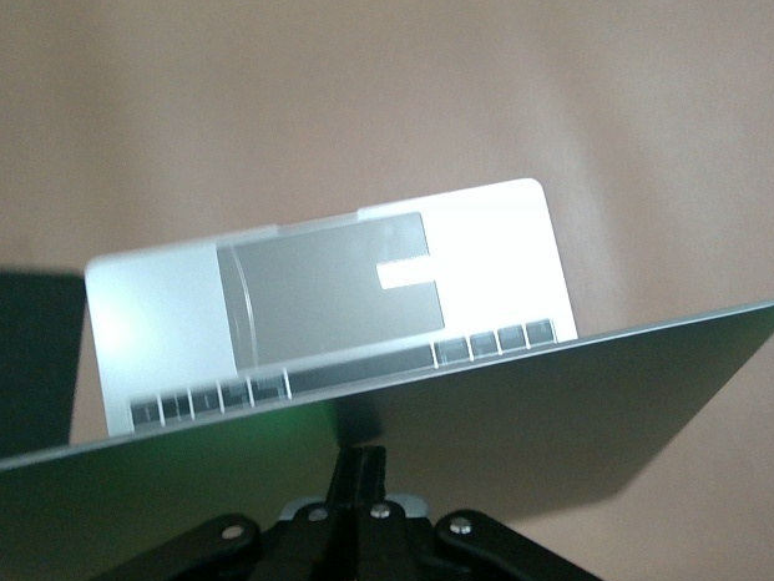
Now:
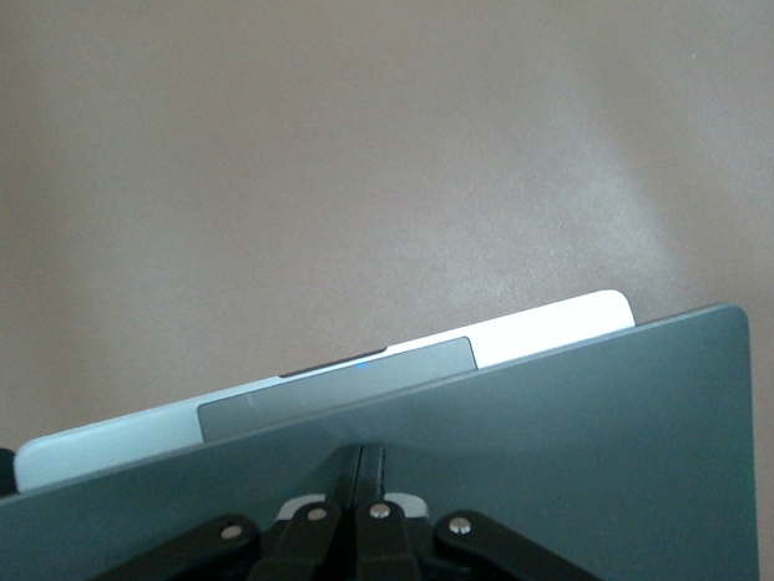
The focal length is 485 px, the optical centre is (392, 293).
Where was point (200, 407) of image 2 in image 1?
[218, 251]
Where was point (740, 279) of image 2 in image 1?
[636, 181]
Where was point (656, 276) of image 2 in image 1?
[570, 174]
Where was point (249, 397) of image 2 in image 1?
[255, 247]
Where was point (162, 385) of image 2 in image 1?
[192, 232]
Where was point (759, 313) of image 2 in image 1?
[648, 207]
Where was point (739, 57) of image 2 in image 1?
[651, 12]
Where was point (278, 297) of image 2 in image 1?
[281, 173]
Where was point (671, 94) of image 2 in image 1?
[594, 37]
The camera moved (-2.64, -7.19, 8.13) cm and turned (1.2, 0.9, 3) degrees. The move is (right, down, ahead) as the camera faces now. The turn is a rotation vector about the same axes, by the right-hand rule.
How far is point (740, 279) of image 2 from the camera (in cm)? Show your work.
Same point in image 1: (636, 181)
Lens distortion: small
With the camera's turn undone = (636, 181) rotated by (-1.2, -0.9, -3) degrees = (620, 180)
Shift in x = 620 - 740 = -120 px
Pixels from centre = 620 - 392 = 228 px
Depth = (focal length × move right - pixels from centre × move ahead) / shift = (485 × (-2.64) - 228 × 8.13) / (-120) = (-1280.4 - 1853.64) / (-120) = -3134.04 / (-120) = 26.1 cm
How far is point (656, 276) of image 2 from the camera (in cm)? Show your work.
Same point in image 1: (570, 174)
Lens distortion: small
With the camera's turn undone = (570, 174) rotated by (-1.2, -0.9, -3) degrees = (554, 176)
Shift in x = 554 - 656 = -102 px
Pixels from centre = 554 - 392 = 162 px
Depth = (focal length × move right - pixels from centre × move ahead) / shift = (485 × (-2.64) - 162 × 8.13) / (-102) = (-1280.4 - 1317.06) / (-102) = -2597.46 / (-102) = 25.5 cm
